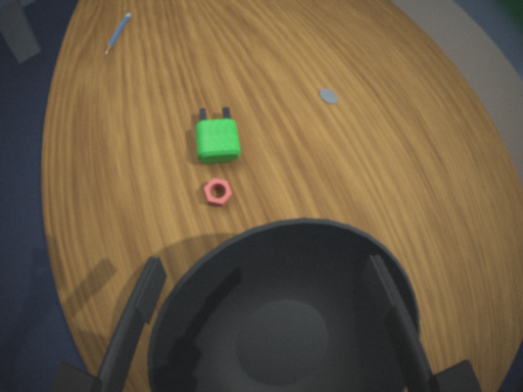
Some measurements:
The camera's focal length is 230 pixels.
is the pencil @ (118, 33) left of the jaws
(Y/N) Y
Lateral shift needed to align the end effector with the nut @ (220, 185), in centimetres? left 3.4 centimetres
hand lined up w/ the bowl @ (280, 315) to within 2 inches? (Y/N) N
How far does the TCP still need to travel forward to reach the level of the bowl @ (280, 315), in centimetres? around 2.9 centimetres
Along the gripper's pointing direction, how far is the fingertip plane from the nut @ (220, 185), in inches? around 3.8 inches
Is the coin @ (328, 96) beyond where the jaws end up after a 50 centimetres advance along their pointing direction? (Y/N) N
